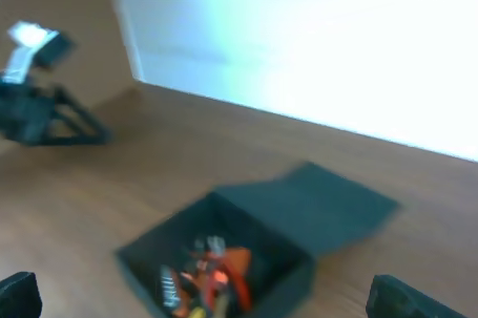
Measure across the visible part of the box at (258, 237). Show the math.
Physical size ≈ 20.0 cm
Edge pixels: (225, 186), (300, 302)
Size in the image = √((300 - 225)² + (302 - 186)²) = 138 px
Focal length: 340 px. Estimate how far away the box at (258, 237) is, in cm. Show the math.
Distance from the camera = focal length · physical size / size in the image = 340 · 20.0 / 138 = 49.3 cm
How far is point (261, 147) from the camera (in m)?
0.771
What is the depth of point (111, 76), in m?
1.138
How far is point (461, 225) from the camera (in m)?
0.516
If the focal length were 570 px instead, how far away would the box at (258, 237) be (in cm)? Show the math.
Distance from the camera = focal length · physical size / size in the image = 570 · 20.0 / 138 = 82.6 cm
